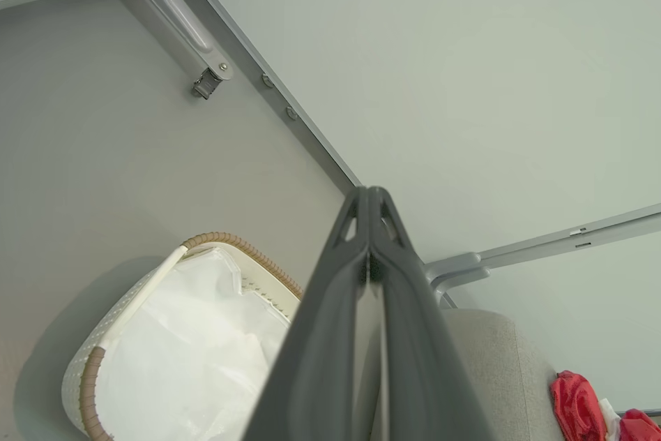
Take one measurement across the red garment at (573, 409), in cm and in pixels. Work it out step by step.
Actual size ≈ 7.5 cm
Endpoints: (556, 415), (597, 401)
Size in the image = √((597 − 556)² + (415 − 401)²) = 43 px
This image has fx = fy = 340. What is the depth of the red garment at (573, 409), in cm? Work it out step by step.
Distance = focal length × actual size / size in the image = 340 × 7.5 / 43 = 59.3 cm
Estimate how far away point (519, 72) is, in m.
0.643
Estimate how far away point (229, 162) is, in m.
0.671
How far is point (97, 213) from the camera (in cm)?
45.1
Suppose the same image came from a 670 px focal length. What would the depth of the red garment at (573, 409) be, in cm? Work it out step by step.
Distance = focal length × actual size / size in the image = 670 × 7.5 / 43 = 116.9 cm
